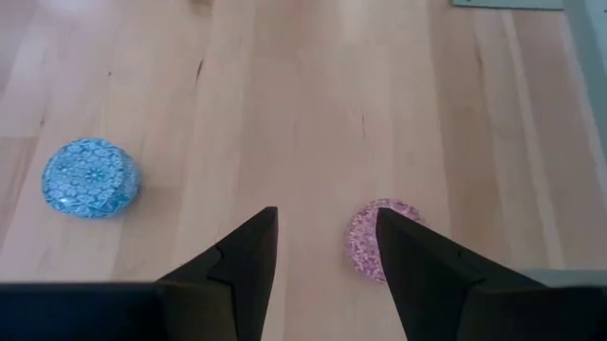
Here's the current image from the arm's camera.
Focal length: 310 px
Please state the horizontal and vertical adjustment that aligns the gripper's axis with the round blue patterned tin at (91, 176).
left by 0.169 m, down by 0.031 m
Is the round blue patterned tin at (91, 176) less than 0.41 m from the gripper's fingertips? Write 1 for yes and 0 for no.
1
